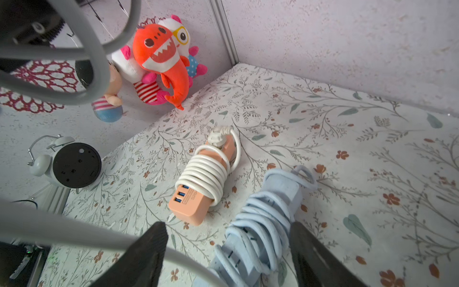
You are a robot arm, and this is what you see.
**Question:** How far forward until the jaws are level with the light blue power strip located at (263, 223)? Measure in mm.
**Answer:** 57 mm

**Question:** How much left-right adjustment before the fingers are lined up with the light blue power strip located at (263, 223)? Measure in mm.
**Answer:** Right: 38 mm

